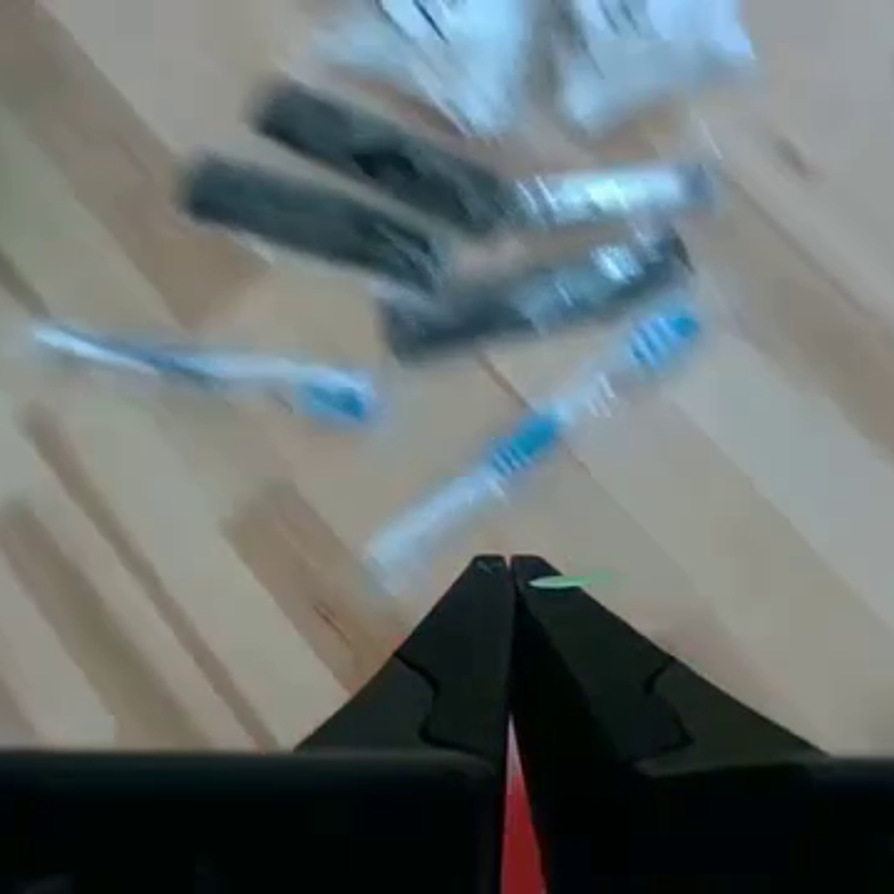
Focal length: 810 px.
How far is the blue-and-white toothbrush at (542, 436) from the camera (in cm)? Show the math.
True span: about 16.7 cm
Edges: (375, 574), (694, 313)
Apparent span = sqrt((694 - 375)^2 + (574 - 313)^2) = 412 px
Distance = focal length * true span / apparent span = 810 * 16.7 / 412 = 32.8 cm
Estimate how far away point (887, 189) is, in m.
0.318
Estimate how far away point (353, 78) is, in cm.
36.0
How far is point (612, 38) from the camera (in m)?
0.323
